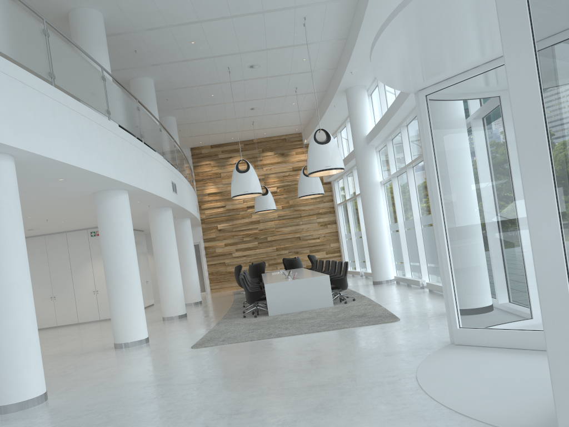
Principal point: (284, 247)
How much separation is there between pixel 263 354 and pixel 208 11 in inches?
296

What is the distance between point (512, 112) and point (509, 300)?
2.88m

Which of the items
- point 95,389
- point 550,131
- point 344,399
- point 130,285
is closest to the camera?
point 550,131

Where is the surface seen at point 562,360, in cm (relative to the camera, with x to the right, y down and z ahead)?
(169, 68, 300)

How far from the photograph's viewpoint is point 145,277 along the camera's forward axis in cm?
1972

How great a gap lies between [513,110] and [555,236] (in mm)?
812

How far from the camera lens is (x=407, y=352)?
596cm

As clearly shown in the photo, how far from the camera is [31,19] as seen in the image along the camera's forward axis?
6717mm

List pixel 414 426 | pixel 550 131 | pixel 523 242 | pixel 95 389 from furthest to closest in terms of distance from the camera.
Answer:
1. pixel 95 389
2. pixel 523 242
3. pixel 414 426
4. pixel 550 131

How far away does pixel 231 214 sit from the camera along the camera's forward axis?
73.7 ft

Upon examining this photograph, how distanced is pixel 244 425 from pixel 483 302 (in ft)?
10.3

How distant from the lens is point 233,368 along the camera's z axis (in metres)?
6.43

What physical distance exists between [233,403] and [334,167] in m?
7.24

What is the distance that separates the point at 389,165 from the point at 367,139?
123cm

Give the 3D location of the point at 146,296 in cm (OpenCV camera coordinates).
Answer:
(-544, 193, 1941)

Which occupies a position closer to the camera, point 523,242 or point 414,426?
point 414,426

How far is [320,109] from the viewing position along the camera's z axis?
60.5 ft

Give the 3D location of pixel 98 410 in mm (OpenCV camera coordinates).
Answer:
(-2022, 1766, 5344)

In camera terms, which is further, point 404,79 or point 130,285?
point 130,285

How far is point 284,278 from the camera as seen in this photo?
1263cm

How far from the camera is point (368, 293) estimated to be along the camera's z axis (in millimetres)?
13137

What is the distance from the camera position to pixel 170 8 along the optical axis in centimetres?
1015

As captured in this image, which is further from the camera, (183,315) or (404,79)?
(183,315)
